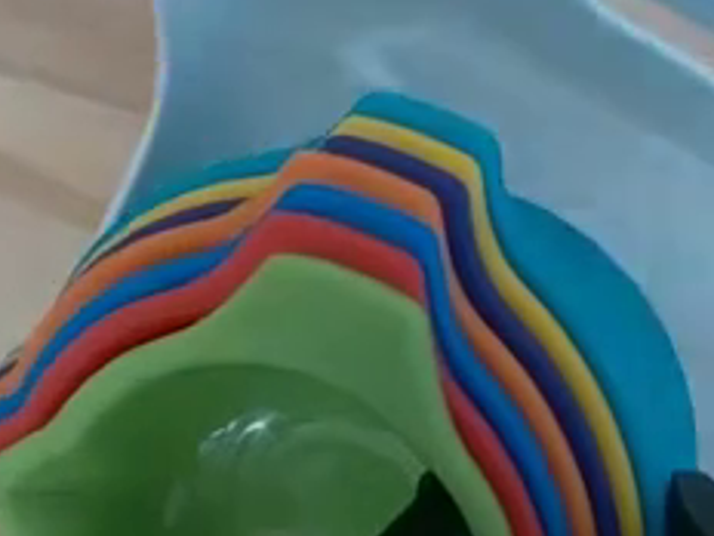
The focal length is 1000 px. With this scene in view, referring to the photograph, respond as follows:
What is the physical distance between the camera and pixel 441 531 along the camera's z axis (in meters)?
0.088

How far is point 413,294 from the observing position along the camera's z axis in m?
0.089

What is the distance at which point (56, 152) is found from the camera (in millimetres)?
192

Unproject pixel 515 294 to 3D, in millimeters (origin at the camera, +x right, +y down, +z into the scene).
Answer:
(15, 3, 95)

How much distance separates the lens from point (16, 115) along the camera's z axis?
19.0 centimetres

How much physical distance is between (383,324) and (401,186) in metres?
0.015

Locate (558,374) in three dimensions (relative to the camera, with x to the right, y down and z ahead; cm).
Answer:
(1.9, 1.0, 9.3)

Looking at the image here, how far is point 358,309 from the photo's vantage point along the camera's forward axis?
0.091 meters

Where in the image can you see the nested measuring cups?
[312, 500]

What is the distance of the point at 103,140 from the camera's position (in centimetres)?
19.2

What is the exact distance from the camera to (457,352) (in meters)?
0.088

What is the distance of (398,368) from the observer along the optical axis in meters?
0.088
